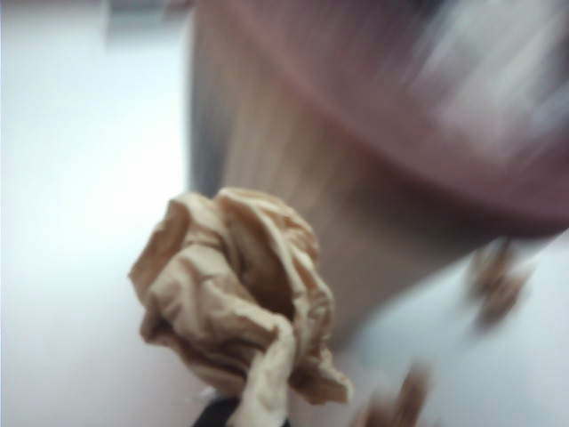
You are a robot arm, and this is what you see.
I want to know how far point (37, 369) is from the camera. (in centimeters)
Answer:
28.2 centimeters
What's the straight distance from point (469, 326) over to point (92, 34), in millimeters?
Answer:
486 millimeters
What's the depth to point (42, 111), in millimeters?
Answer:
369 millimeters
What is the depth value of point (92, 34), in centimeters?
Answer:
42.3 centimeters
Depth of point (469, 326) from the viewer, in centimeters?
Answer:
39.9 centimeters
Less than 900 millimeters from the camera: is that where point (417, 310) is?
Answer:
Yes
